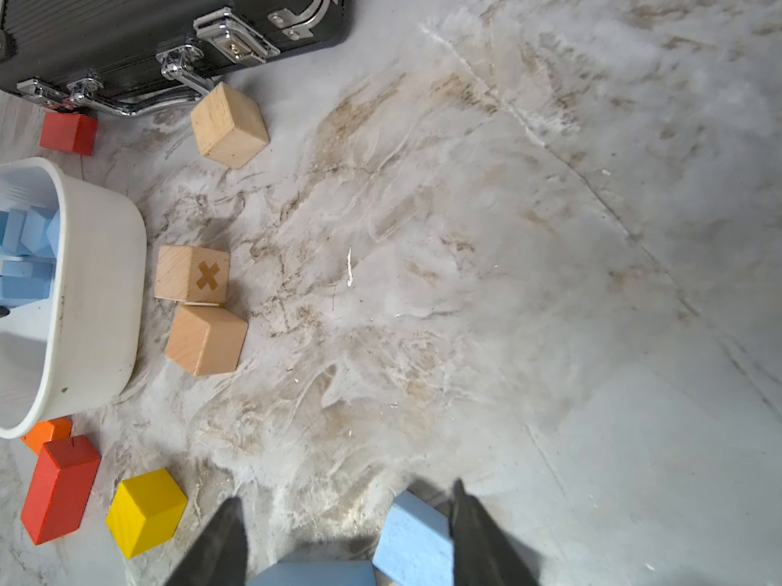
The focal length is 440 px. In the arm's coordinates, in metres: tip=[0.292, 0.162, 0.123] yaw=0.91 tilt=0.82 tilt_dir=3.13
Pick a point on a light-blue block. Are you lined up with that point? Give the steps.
Light-blue block: pixel (414, 546)
Going straight down, the gripper lands at: (493, 435)
Error right in the picture ≈ -0.029 m
Error up in the picture ≈ -0.042 m
Picture right, in the arm's axes = (cos(yaw), sin(yaw)) = (cos(0.91), sin(0.91)) = (0.614, 0.790)
Picture up, in the arm's axes = (-sin(yaw), cos(yaw)) = (-0.790, 0.614)
Move = error right · picture right + error up · picture up = -0.029 · (0.614, 0.790) + (-0.042) · (-0.790, 0.614) = (0.015, -0.049) m
Target = tip + move = (0.292, 0.162) + (0.015, -0.049) = (0.307, 0.113) m
Distance to move = √(0.015² + (-0.049)²) = 0.051 m
Lined up (within 0.02 m)? 0.051 ≥ 0.02, so no
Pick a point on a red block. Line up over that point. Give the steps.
Red block: pixel (63, 480)
Going straight down, the gripper lands at: (493, 435)
Error right in the picture ≈ -0.289 m
Error up in the picture ≈ -0.054 m
Picture right, in the arm's axes = (cos(yaw), sin(yaw)) = (cos(0.91), sin(0.91)) = (0.614, 0.790)
Picture up, in the arm's axes = (-sin(yaw), cos(yaw)) = (-0.790, 0.614)
Move = error right · picture right + error up · picture up = -0.289 · (0.614, 0.790) + (-0.054) · (-0.790, 0.614) = (-0.135, -0.261) m
Target = tip + move = (0.292, 0.162) + (-0.135, -0.261) = (0.157, -0.099) m
Distance to move = √((-0.135)² + (-0.261)²) = 0.294 m
Lined up before moving (within 0.02 m)? 0.294 ≥ 0.02, so no
